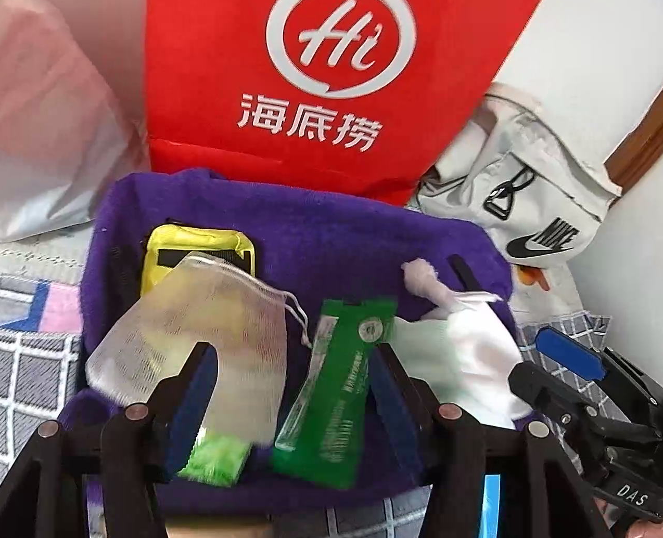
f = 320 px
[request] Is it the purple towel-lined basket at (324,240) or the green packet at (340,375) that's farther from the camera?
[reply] the purple towel-lined basket
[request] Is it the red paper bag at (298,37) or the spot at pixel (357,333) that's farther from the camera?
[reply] the spot at pixel (357,333)
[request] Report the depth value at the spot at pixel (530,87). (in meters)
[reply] 0.302 m
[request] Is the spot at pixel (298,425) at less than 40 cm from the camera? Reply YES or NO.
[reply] YES
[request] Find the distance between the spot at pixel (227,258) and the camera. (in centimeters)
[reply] 19.6 cm
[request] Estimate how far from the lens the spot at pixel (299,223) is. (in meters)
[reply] 0.246 m
